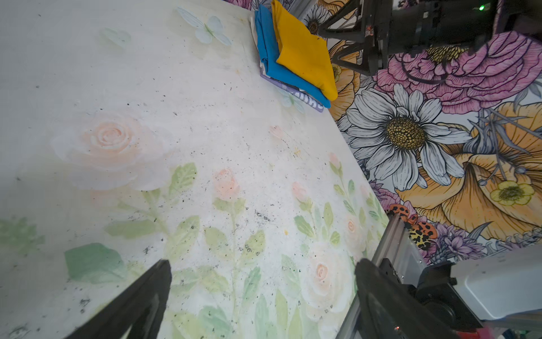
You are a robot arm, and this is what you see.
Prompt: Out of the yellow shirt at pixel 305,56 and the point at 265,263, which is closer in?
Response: The point at 265,263.

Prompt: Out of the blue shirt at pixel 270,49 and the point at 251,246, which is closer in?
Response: The point at 251,246.

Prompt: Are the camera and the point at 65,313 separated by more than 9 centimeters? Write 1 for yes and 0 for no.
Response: 1

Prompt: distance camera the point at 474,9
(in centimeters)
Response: 23.8 centimeters.

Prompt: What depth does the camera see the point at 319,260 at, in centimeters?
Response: 34.4 centimeters.

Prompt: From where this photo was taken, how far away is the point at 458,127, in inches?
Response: 19.1 inches.

